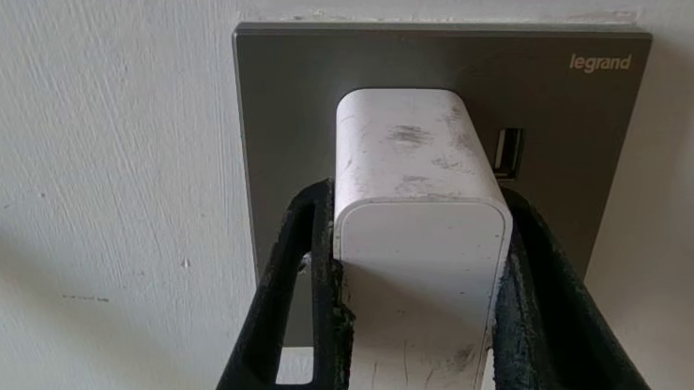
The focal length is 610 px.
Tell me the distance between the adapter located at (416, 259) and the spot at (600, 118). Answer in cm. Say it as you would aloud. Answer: six centimetres
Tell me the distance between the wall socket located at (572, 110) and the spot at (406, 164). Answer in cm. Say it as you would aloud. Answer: five centimetres
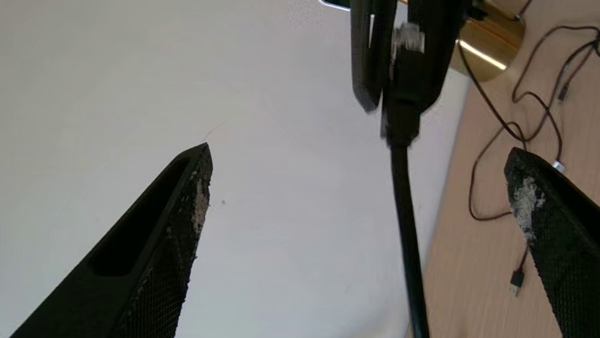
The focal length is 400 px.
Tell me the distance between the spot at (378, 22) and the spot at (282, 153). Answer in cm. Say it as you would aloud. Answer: forty-four centimetres
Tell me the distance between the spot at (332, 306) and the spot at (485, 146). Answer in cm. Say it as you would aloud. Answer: thirty-three centimetres
